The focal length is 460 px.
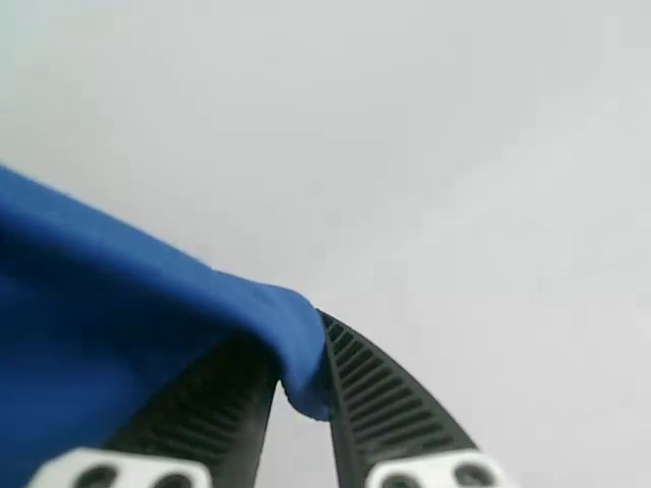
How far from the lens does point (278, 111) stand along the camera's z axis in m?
0.39

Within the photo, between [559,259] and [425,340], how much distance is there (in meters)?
0.12

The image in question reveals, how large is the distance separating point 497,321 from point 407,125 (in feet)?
0.58

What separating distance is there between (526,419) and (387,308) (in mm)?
146

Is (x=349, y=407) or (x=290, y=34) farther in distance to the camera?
(x=290, y=34)

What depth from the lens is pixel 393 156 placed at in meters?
0.38

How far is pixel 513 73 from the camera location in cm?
36.1

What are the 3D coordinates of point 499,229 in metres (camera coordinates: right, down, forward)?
(0.133, -0.013, 0.372)

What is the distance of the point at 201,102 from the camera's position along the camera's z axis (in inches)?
15.40

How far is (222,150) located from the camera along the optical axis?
39.7 centimetres

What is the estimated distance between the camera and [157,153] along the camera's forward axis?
40.2 cm

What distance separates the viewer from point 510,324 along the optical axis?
1.233 feet

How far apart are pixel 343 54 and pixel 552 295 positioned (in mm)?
259

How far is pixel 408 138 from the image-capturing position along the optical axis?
0.38 meters

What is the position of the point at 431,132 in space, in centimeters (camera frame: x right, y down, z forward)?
(7.9, -9.2, 37.4)

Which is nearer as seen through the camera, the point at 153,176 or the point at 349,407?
the point at 349,407

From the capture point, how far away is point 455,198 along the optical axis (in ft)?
1.23

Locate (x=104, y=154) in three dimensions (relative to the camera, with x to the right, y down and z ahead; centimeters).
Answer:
(-20.2, -8.0, 40.4)

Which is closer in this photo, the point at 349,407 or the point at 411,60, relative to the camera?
the point at 349,407

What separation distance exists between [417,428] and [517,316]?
0.32 meters

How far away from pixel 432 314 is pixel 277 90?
0.23 m
